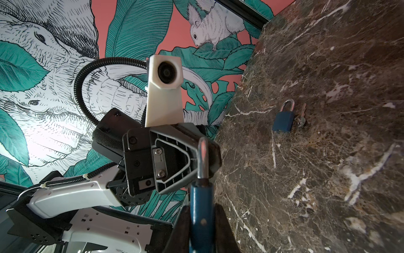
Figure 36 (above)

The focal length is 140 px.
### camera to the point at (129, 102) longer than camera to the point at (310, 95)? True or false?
true

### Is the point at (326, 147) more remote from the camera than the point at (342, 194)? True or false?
true

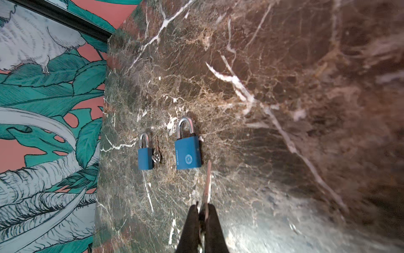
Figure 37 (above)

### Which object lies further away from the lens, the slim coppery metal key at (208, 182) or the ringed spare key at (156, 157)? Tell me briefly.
The ringed spare key is further.

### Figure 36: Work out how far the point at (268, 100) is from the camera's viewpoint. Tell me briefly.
I'd estimate 35.2 centimetres.

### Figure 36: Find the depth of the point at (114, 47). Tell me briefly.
The point at (114, 47) sits about 53.8 centimetres away.

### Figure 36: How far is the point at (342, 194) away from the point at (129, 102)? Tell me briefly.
Approximately 65.6 centimetres.

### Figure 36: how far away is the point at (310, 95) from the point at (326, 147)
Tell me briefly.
Roughly 9.7 centimetres.

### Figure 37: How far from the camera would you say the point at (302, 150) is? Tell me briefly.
About 10.4 centimetres from the camera.

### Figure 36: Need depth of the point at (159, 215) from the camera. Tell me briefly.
Roughly 76.3 centimetres from the viewpoint.

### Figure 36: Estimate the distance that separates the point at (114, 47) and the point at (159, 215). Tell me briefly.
I get 76.1 centimetres.

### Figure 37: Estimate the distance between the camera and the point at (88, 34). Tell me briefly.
Roughly 47.3 centimetres from the viewpoint.

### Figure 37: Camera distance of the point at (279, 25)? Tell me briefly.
About 11.8 centimetres.

